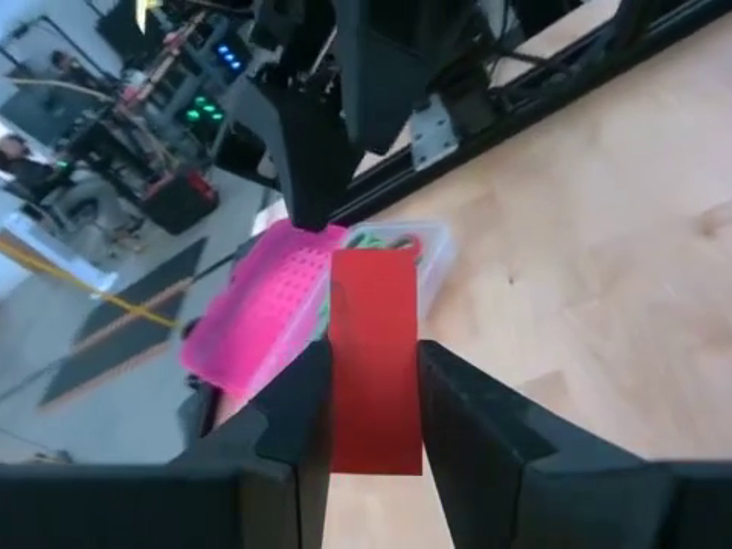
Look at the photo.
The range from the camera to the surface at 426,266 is 43 centimeters.
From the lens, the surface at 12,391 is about 390 centimeters away.
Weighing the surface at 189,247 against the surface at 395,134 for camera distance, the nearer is the surface at 395,134.
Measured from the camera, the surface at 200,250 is 335 centimeters away.
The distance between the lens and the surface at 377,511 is 34 centimeters.
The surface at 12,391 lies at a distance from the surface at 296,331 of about 457 centimeters.
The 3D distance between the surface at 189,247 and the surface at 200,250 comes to 23 centimeters.
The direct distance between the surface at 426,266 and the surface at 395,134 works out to 30 centimeters.
